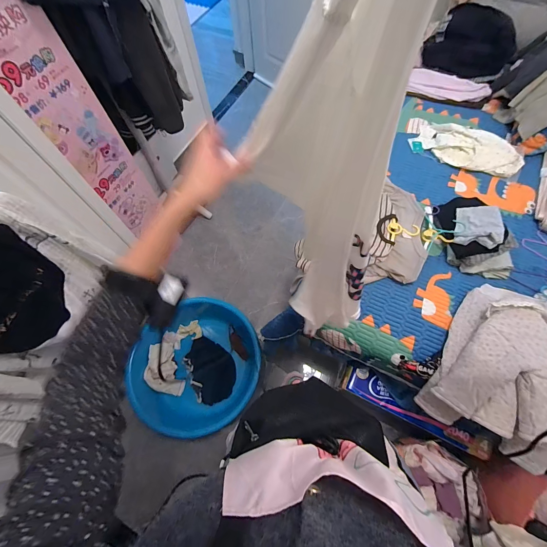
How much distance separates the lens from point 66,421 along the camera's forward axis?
9.60 inches

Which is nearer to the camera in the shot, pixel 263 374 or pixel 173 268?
pixel 263 374

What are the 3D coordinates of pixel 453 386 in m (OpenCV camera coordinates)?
(0.512, 0.320, 0.789)

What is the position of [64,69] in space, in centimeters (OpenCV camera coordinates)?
(-58.8, -57.3, 78.0)

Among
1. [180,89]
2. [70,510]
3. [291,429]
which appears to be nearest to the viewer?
[70,510]

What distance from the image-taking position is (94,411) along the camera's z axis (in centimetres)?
26.3

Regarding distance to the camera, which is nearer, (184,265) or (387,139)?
(387,139)

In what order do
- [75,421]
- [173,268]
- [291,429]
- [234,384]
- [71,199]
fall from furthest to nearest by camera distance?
[173,268], [234,384], [71,199], [291,429], [75,421]

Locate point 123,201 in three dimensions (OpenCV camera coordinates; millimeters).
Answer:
(-620, -299, 1148)

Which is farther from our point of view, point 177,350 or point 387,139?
point 177,350

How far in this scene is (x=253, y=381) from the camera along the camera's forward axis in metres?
1.22

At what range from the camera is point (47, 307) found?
69.5 cm

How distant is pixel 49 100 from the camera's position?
0.78 m

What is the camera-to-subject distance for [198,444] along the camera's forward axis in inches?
49.32

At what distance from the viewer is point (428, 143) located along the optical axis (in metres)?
1.23

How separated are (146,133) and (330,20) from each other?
4.513ft

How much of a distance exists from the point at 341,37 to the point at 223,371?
1315 millimetres

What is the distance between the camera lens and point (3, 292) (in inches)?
23.86

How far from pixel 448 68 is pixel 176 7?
53.38 inches

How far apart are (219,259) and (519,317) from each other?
4.327 ft

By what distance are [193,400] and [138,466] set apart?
1.069 feet

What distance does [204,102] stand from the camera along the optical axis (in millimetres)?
1826

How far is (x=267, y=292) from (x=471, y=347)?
3.145ft
